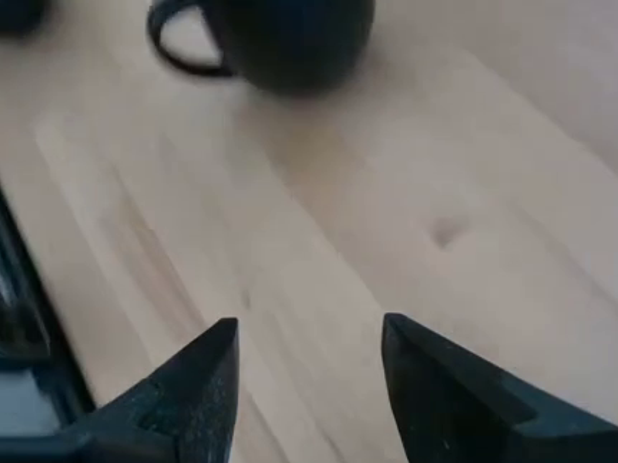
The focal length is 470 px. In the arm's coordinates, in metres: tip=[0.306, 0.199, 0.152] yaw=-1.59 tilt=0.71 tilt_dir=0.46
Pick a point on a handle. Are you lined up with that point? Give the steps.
Handle: at (204, 69)
Spot straight below the gripper: (397, 363)
Error right in the picture: about -0.122 m
Error up in the picture: about 0.210 m
Picture right, in the arm's axes = (cos(yaw), sin(yaw)) = (cos(-1.59), sin(-1.59)) = (-0.019, -1.000)
Picture up, in the arm's axes = (-sin(yaw), cos(yaw)) = (1.000, -0.019)
Move = error right * picture right + error up * picture up = -0.122 * (-0.019, -1.000) + 0.210 * (1.000, -0.019) = (0.212, 0.118) m
New position = tip + move = (0.306, 0.199) + (0.212, 0.118) = (0.518, 0.317) m
Length of the move = sqrt(0.212^2 + 0.118^2) = 0.243 m
Lined up (within 0.02 m)? 0.243 >= 0.02, so no
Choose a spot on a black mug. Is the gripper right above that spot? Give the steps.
Black mug: at (290, 42)
Spot straight below the gripper: (397, 363)
Error right in the picture: about -0.039 m
Error up in the picture: about 0.171 m
Picture right, in the arm's axes = (cos(yaw), sin(yaw)) = (cos(-1.59), sin(-1.59)) = (-0.019, -1.000)
Picture up, in the arm's axes = (-sin(yaw), cos(yaw)) = (1.000, -0.019)
Move = error right * picture right + error up * picture up = -0.039 * (-0.019, -1.000) + 0.171 * (1.000, -0.019) = (0.172, 0.036) m
New position = tip + move = (0.306, 0.199) + (0.172, 0.036) = (0.478, 0.235) m
Length of the move = sqrt(0.172^2 + 0.036^2) = 0.176 m
Lined up (within 0.02 m)? 0.176 >= 0.02, so no
